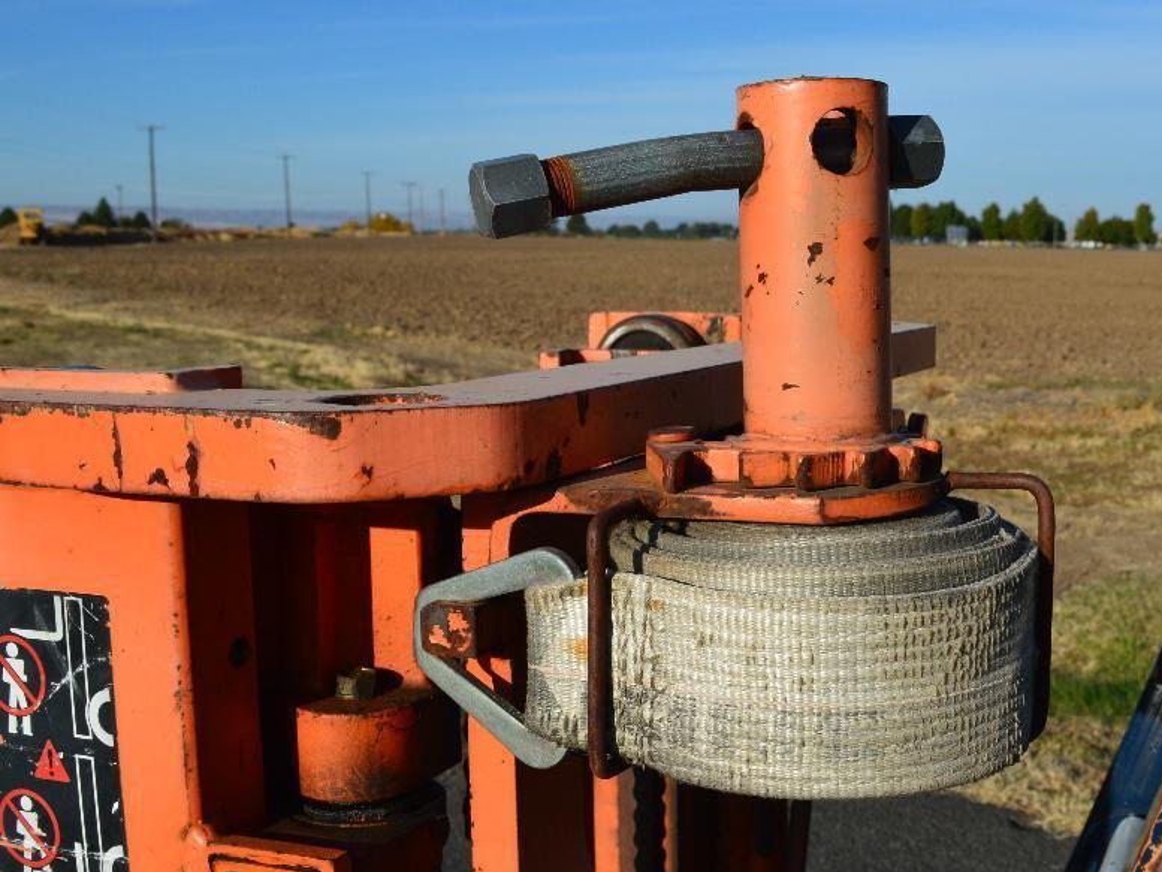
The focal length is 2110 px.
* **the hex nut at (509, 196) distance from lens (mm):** 1021
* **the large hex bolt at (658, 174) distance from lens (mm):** 1046
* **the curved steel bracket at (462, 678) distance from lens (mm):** 1091
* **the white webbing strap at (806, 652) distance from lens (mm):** 994
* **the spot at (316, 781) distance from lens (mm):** 1221
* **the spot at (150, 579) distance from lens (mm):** 1139
